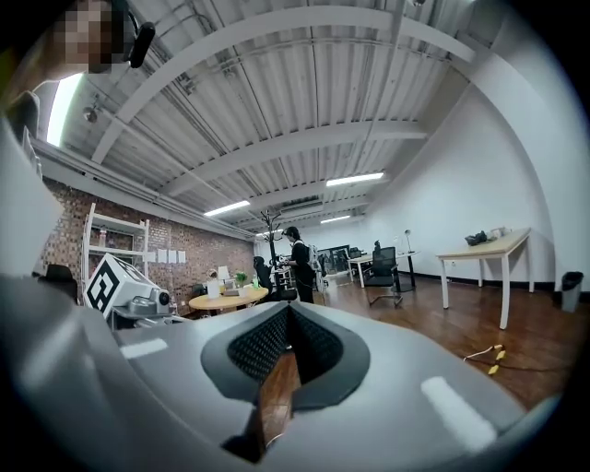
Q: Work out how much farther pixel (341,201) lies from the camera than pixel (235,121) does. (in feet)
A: 11.4 ft, approximately.
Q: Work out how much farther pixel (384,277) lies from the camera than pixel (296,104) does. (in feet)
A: 2.3 ft, approximately.
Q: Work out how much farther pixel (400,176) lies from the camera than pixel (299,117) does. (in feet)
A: 3.7 ft, approximately.
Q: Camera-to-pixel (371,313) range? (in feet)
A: Looks like 6.1 ft.
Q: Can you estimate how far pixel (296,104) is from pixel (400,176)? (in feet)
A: Roughly 9.9 ft.
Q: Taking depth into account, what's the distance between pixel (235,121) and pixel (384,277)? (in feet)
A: Best guess: 11.6 ft.
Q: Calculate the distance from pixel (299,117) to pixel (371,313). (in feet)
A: About 10.6 ft, straight-line.
